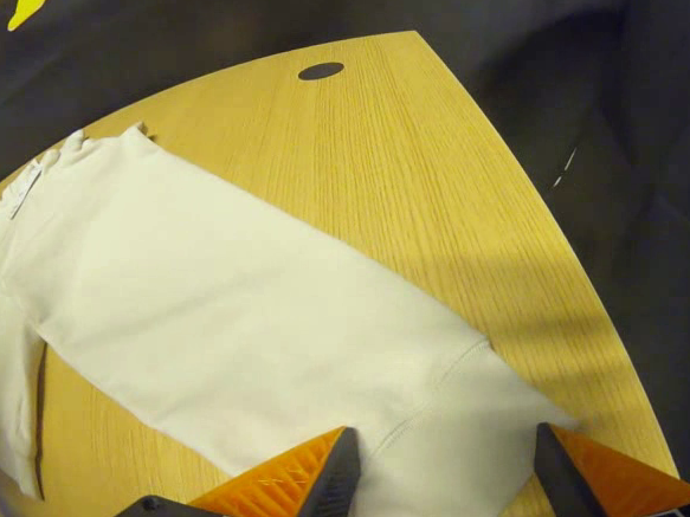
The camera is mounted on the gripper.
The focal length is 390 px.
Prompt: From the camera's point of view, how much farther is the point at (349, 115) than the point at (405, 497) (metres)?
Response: 0.192

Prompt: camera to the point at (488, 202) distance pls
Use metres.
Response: 0.211

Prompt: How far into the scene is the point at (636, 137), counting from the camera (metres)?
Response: 0.429

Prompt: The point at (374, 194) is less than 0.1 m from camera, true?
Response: Nope.

